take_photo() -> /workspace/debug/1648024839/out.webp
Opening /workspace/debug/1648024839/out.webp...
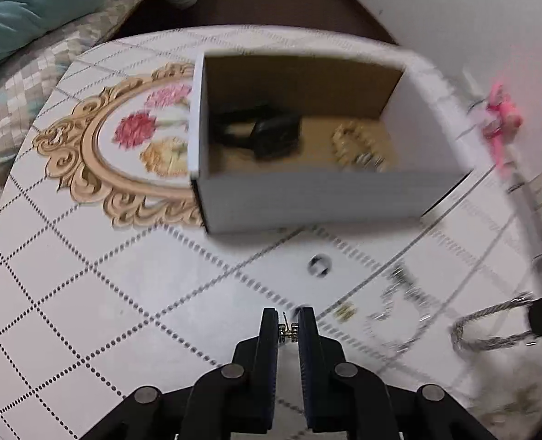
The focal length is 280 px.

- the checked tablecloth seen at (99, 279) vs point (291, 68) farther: Point (291, 68)
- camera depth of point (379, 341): 16.9 cm
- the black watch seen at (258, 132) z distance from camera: 19.7 cm
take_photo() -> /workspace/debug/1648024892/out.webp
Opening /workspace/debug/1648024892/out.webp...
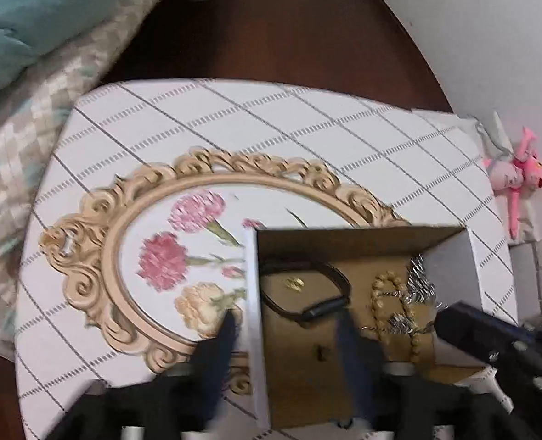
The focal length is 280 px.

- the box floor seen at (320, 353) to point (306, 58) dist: 112.1 cm
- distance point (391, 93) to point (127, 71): 105.9 cm
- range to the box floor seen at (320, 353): 20.5 cm
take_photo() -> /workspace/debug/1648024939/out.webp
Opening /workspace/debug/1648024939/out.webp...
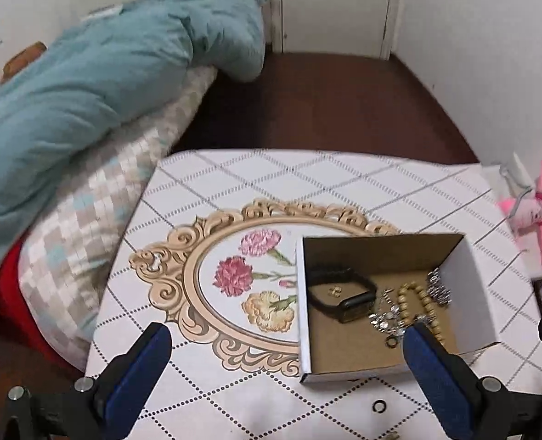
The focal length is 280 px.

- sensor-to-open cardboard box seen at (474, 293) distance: 21.5 cm
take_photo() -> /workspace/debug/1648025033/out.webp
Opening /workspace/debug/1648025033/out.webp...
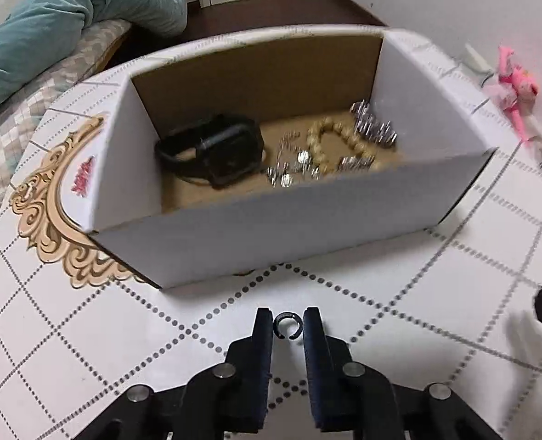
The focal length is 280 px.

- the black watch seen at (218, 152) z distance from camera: 15.8 cm
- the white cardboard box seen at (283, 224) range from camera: 11.4 cm
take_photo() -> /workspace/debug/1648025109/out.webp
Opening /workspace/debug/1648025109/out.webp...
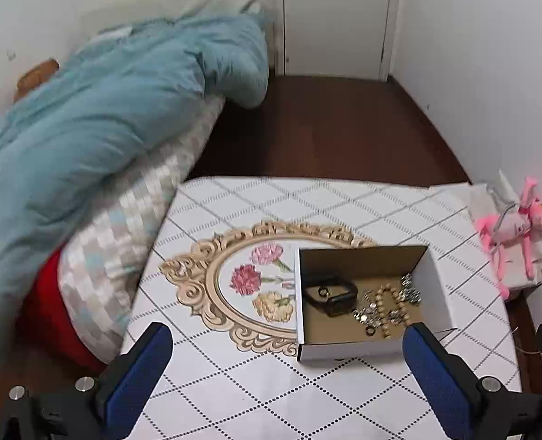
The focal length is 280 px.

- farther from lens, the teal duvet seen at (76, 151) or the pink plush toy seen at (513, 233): The pink plush toy
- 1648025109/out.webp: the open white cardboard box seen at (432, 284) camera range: 30.5 cm
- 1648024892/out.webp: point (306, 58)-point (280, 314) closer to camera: Point (280, 314)
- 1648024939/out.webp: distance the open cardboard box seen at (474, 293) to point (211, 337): 26.6 cm
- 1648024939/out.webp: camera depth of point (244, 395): 22.2 cm
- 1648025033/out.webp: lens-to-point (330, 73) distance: 17.9 cm
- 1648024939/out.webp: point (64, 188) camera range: 35.0 cm
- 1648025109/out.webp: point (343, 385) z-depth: 27.8 cm
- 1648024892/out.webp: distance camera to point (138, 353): 18.7 cm
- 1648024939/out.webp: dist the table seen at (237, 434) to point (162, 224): 26.5 cm
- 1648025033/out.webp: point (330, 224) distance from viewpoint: 12.2 cm
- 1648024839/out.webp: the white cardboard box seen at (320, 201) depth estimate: 16.9 cm
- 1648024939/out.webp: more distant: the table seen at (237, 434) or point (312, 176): Point (312, 176)
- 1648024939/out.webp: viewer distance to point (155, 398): 21.8 cm
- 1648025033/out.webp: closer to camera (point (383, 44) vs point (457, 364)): Point (457, 364)
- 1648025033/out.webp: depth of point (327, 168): 17.6 cm
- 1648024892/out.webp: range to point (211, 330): 20.3 cm
